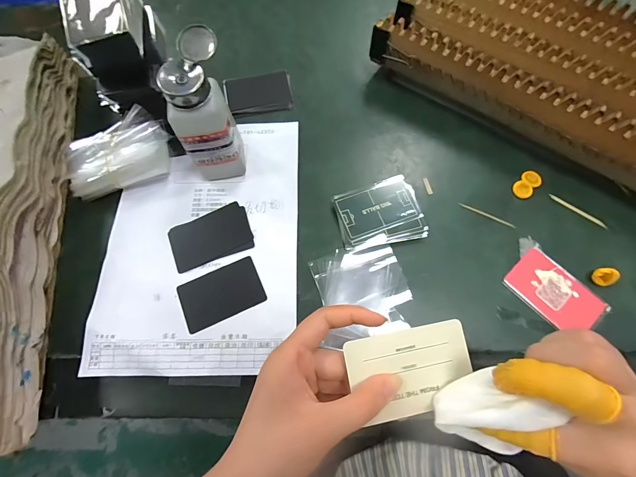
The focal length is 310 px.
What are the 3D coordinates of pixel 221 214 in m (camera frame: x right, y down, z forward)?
(-0.112, -0.028, 0.363)

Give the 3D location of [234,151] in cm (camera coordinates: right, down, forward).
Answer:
(-9.1, -9.4, 33.9)

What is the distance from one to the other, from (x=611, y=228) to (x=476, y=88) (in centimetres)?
21.3

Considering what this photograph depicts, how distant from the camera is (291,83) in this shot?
42.7 cm

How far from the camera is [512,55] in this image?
0.358 metres

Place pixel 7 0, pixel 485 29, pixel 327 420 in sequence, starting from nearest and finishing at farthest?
1. pixel 327 420
2. pixel 485 29
3. pixel 7 0

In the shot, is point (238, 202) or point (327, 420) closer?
point (327, 420)

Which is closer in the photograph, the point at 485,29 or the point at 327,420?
the point at 327,420

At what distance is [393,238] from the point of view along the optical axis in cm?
34.0

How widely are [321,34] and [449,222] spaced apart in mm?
338

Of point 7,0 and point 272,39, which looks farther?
point 7,0

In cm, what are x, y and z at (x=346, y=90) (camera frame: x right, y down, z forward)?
(3.8, -20.0, 42.1)

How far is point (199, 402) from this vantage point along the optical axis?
298 mm

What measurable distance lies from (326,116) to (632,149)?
32.4cm

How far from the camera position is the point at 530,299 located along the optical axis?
321 millimetres

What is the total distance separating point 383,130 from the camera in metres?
0.398

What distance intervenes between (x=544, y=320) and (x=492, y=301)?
49 millimetres

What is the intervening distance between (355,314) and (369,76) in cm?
34.7

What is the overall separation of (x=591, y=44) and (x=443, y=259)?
0.970 ft

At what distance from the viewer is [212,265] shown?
34.2 centimetres

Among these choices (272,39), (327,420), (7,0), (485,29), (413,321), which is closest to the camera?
(327,420)

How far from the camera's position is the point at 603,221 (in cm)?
34.3

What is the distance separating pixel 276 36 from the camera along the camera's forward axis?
467 millimetres
